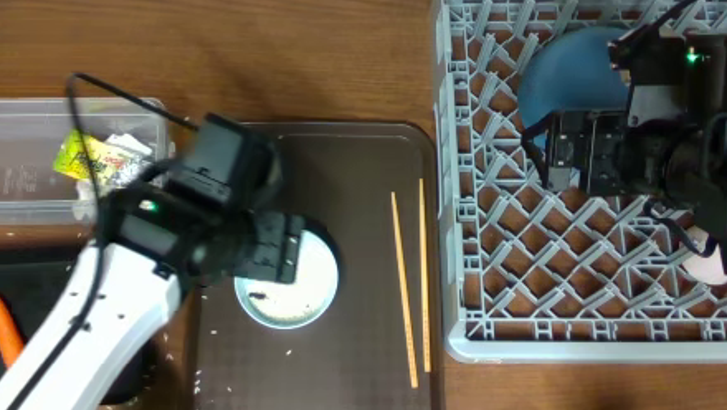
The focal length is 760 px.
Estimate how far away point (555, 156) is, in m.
0.598
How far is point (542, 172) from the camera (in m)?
0.620
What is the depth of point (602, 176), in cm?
59.0
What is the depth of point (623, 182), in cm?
59.0
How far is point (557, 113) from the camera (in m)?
0.594
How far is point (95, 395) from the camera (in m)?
0.473
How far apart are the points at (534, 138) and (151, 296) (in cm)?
36.1
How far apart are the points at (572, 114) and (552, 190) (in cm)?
6.3
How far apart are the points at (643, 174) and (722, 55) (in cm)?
11.1
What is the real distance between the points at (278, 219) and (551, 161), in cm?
24.3
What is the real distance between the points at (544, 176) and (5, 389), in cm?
42.2
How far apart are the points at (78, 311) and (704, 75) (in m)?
0.429
